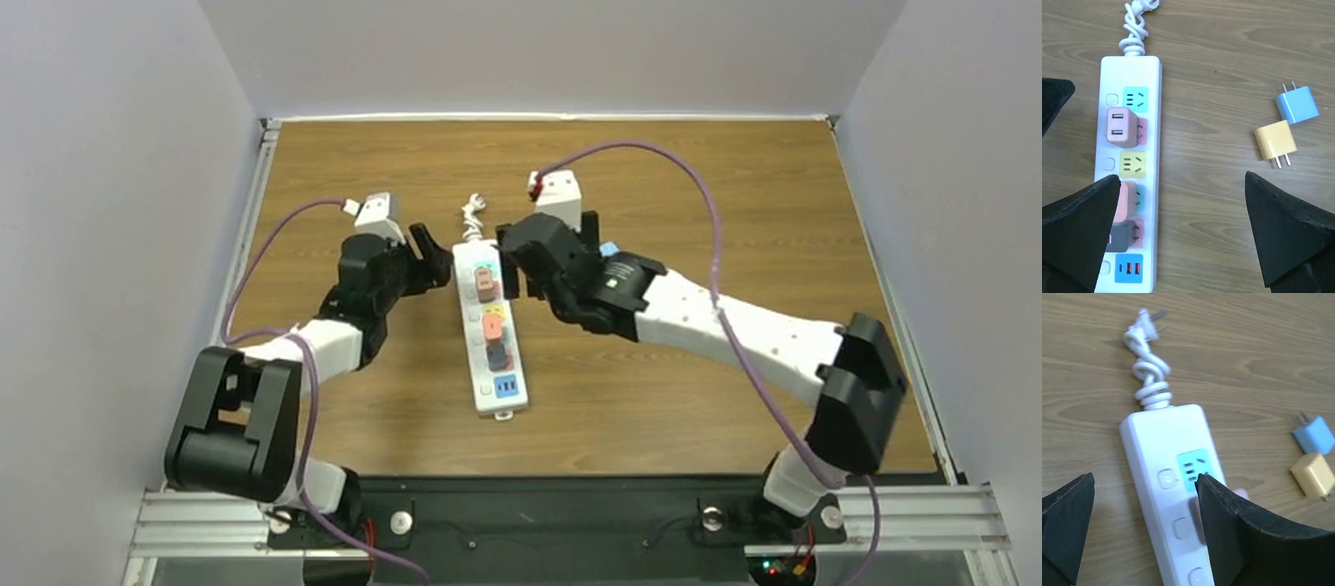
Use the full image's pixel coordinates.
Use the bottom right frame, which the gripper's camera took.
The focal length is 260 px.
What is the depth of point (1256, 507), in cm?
9.3
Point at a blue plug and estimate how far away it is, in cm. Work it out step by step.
Pixel: (1314, 435)
Edge pixels: (1301, 414), (1325, 454)
Size in pixels = sqrt((1325 - 1301)^2 + (454 - 414)^2) = 47 px
Actual size: about 6.0 cm
Depth = focal length * actual size / size in pixels = 260 * 6.0 / 47 = 33.2 cm
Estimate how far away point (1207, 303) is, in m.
0.34
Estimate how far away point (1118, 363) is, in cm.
25.6
